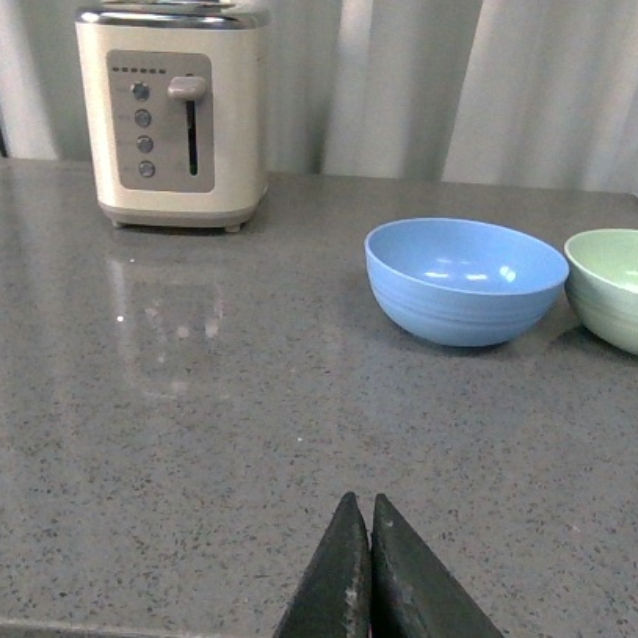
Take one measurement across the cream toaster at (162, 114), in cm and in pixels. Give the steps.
Real span ~ 15.3 cm
Edge pixels: (87, 114), (266, 115)
Span in the image = sqrt((266 - 87)**2 + (115 - 114)**2) = 179 px
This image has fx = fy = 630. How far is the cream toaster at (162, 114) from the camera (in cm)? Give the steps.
Distance from the camera = focal length * real span / span in the image = 630 * 15.3 / 179 = 53.8 cm
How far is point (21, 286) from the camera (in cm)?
47.7
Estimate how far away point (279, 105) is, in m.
0.768
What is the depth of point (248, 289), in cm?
48.6
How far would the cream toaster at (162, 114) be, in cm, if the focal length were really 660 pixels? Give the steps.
Distance from the camera = focal length * real span / span in the image = 660 * 15.3 / 179 = 56.4 cm
